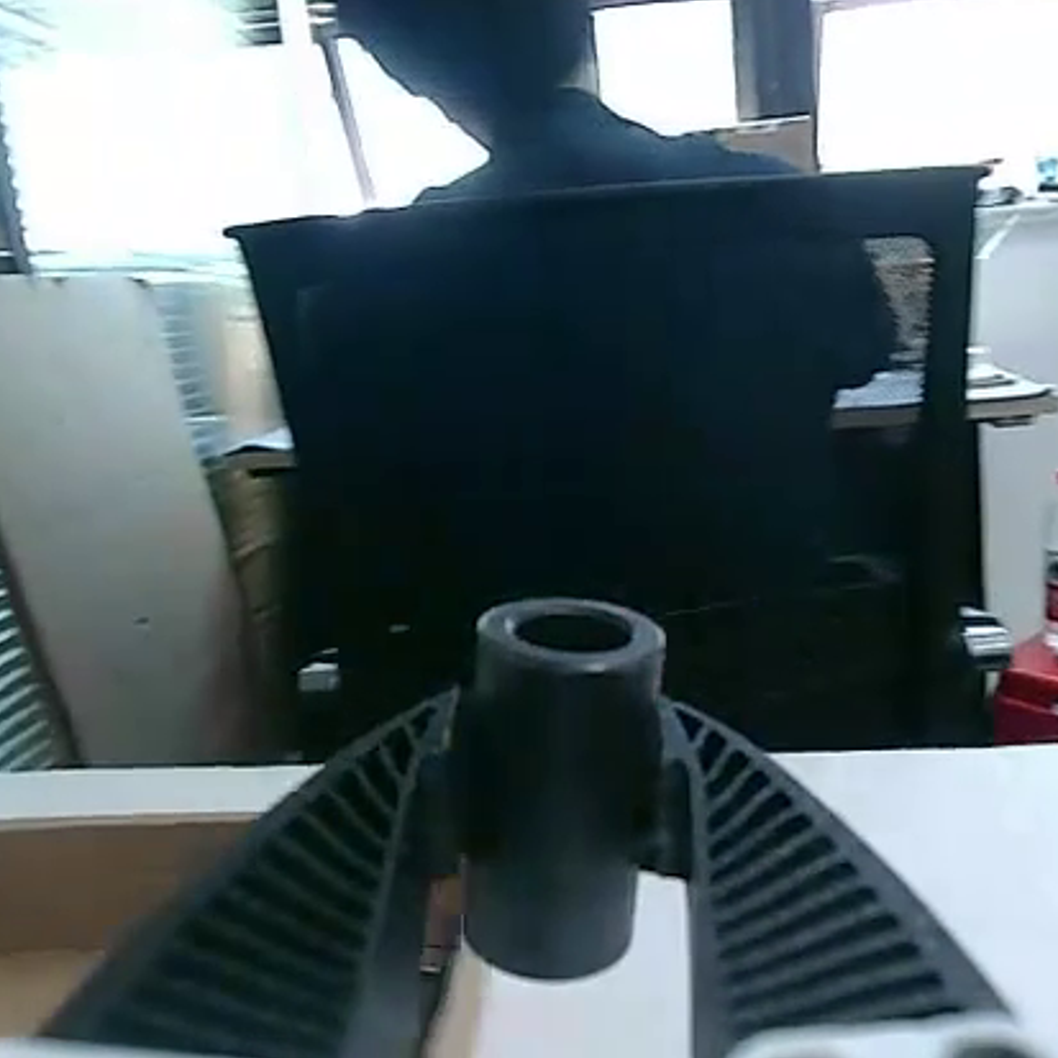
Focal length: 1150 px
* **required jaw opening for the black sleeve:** 2.2 centimetres
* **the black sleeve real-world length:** 4.1 centimetres
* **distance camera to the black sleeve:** 11.7 centimetres
